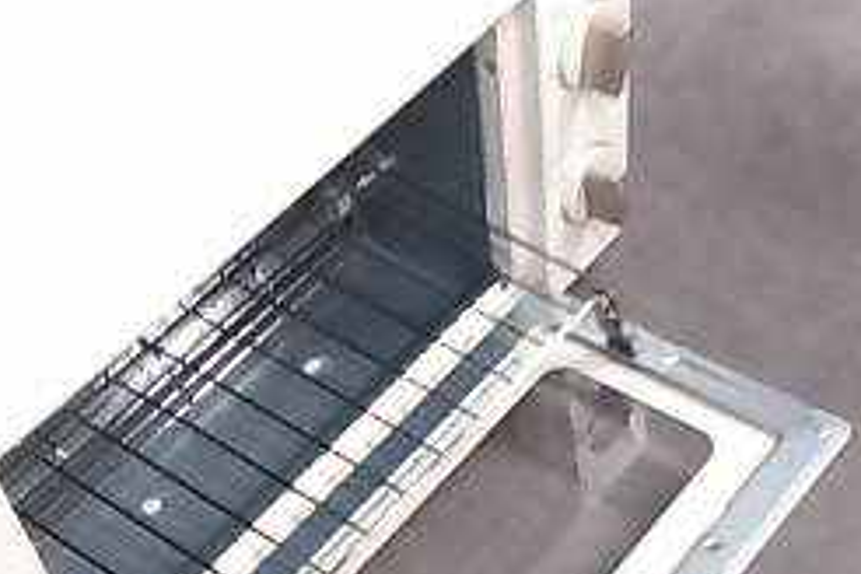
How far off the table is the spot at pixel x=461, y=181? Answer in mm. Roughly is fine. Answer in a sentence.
Its height is 97 millimetres.
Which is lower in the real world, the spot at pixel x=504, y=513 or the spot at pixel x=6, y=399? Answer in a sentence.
The spot at pixel x=504, y=513 is lower.
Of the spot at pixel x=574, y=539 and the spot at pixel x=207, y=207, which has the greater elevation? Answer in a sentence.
It's the spot at pixel x=207, y=207.
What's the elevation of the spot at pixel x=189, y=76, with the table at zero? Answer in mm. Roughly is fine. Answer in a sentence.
It's 205 millimetres up.
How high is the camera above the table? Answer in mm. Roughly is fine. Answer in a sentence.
It's 564 millimetres up.
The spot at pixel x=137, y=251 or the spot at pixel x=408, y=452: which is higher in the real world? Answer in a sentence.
It's the spot at pixel x=137, y=251.
